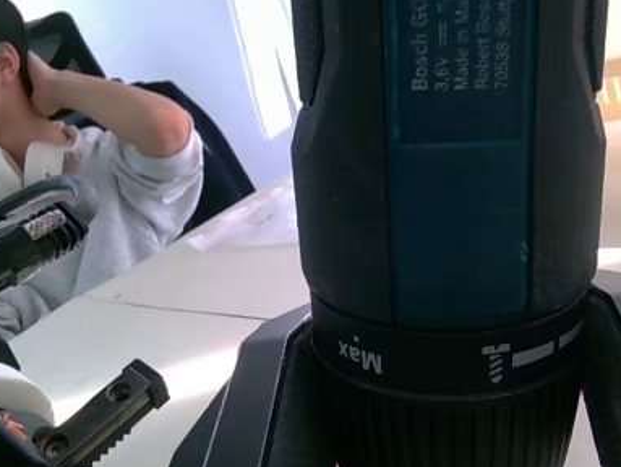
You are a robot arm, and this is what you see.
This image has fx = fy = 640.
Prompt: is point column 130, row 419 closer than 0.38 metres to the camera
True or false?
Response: true

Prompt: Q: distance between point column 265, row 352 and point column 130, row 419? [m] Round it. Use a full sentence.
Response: The 3D distance between point column 265, row 352 and point column 130, row 419 comes to 0.10 metres.

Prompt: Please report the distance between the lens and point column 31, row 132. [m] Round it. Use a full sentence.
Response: Point column 31, row 132 sits 0.95 metres from the camera.

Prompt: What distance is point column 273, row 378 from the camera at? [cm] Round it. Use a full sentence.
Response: The z-distance from the camera to point column 273, row 378 is 7 centimetres.

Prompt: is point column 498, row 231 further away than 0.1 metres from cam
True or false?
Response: false

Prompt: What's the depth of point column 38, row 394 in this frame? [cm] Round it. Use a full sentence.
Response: Along the camera's viewing axis, point column 38, row 394 is 17 centimetres out.

